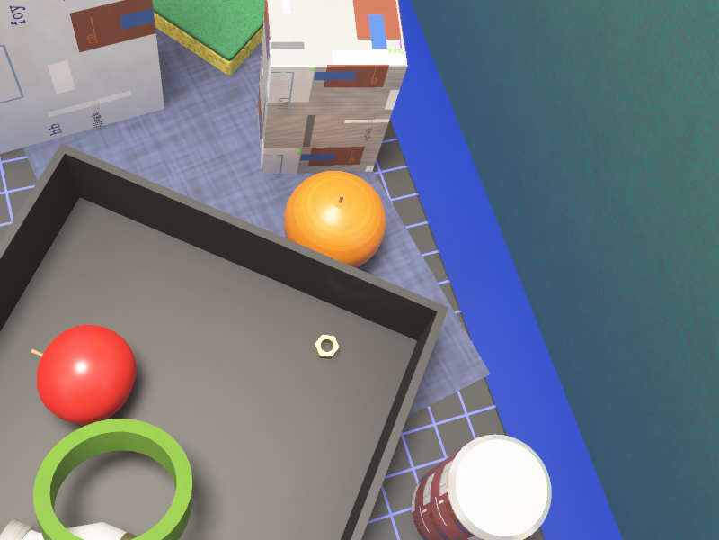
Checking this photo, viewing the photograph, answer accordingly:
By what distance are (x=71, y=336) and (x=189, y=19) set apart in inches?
11.67

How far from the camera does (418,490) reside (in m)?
0.64

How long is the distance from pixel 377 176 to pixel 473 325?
0.67m

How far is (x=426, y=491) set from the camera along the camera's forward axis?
23.99 inches

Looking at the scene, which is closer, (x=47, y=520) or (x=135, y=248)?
(x=47, y=520)

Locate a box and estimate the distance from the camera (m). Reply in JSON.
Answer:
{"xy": [327, 83], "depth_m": 0.620}

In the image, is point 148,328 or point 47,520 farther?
point 148,328

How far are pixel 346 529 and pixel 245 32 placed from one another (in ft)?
1.34

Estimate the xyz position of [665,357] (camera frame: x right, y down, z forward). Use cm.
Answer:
(36.5, 10.5, 107.3)

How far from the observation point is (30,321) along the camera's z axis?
665 millimetres

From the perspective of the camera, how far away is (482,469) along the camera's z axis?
552mm

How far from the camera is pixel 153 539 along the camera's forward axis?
53.8 centimetres

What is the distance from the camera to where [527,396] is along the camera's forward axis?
1356 millimetres

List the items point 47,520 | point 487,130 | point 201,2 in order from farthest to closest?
point 487,130 > point 201,2 > point 47,520

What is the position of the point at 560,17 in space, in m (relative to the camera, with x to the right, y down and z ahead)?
(0.250, -0.313, 1.116)

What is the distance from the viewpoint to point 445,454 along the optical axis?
0.68 m

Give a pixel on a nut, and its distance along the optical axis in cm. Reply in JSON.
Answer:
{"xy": [326, 339], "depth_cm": 68.5}

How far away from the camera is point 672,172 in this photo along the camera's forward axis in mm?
971

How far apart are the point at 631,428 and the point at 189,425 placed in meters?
0.73
